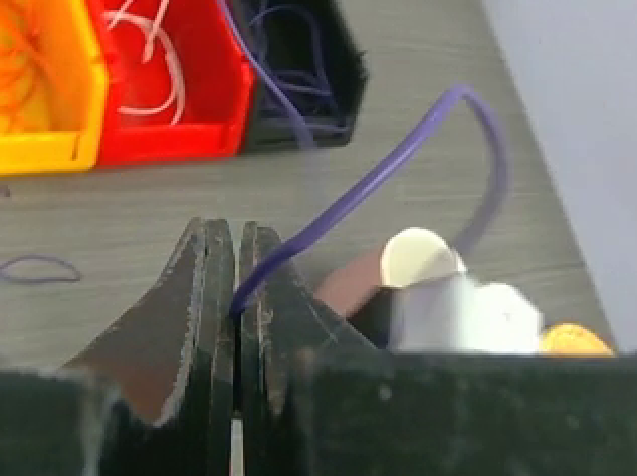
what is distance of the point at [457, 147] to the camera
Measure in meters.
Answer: about 0.825 meters
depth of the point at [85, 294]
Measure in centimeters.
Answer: about 53.1 centimeters
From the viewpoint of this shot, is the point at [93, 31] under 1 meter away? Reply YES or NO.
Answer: YES
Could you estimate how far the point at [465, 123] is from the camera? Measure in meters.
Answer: about 0.849 meters
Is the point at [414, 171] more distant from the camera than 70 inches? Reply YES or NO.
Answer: NO
